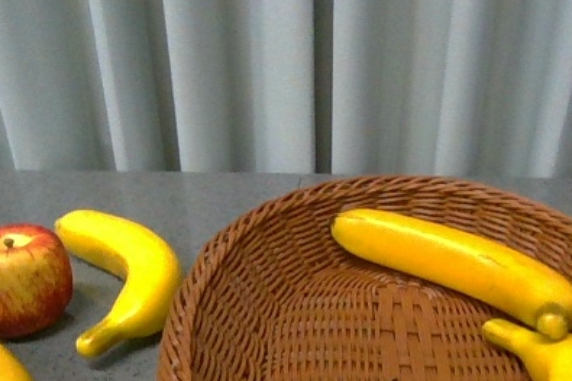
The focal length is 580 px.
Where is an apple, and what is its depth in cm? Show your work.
Pixel: (12, 270)
Endpoints: (0, 227), (27, 333)
Span in the image = sqrt((27 - 0)^2 + (333 - 227)^2) = 109 px
Real span: about 7.2 cm
Depth = focal length * real span / span in the image = 580 * 7.2 / 109 = 38.3 cm
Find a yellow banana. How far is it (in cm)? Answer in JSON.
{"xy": [109, 241], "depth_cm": 42.9}
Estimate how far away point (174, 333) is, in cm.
28.1
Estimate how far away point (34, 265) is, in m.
0.360
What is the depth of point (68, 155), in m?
0.664
